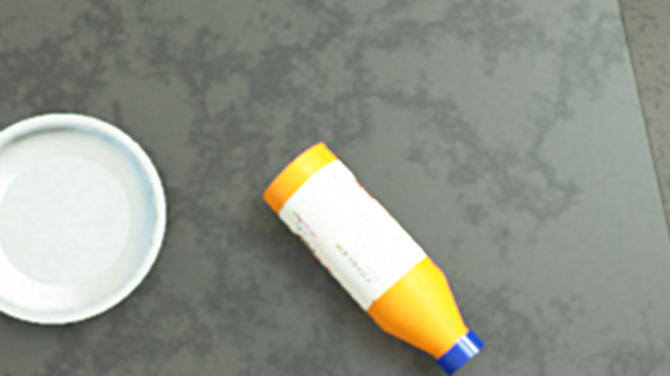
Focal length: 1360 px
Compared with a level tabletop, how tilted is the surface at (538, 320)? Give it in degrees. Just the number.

0

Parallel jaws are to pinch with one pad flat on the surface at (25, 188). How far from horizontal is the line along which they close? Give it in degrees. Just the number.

90

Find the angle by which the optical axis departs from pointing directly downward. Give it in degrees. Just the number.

10

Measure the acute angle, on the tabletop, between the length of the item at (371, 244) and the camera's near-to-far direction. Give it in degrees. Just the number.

39

